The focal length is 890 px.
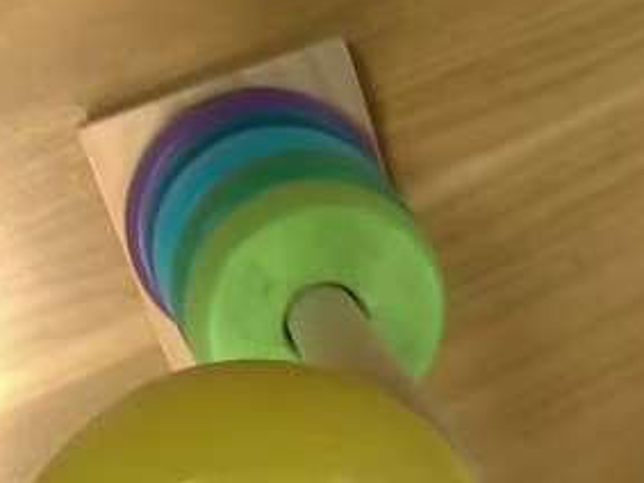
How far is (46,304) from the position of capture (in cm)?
28.6

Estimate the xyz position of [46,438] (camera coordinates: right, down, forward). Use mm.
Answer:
(-94, 67, 298)

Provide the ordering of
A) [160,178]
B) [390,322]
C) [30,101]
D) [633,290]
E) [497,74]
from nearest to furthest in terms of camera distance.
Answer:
[390,322], [160,178], [30,101], [497,74], [633,290]

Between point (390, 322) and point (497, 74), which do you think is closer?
point (390, 322)

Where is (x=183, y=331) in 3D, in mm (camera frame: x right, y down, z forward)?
(-31, 20, 195)

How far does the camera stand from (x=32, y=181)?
275 mm

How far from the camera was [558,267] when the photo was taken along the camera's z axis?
32.3cm

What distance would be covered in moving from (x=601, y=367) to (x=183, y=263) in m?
0.20

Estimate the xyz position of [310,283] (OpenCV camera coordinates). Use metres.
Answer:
(-0.003, 0.008, 0.179)

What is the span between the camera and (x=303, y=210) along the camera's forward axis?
0.578ft

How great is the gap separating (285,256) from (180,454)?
10.1cm

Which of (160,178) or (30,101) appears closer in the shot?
(160,178)

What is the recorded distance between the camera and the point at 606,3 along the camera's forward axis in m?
0.30

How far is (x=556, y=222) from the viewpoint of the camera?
1.043 feet

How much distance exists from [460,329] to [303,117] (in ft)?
0.39

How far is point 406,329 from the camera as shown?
0.609 ft

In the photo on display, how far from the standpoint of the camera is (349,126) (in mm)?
256

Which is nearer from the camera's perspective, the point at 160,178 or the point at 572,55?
the point at 160,178

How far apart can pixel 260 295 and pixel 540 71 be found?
16.5cm

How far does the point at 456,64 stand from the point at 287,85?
0.06m

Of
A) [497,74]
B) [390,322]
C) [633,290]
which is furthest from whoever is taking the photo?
[633,290]

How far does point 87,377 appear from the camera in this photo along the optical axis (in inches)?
11.64

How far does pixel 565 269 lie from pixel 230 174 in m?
0.16
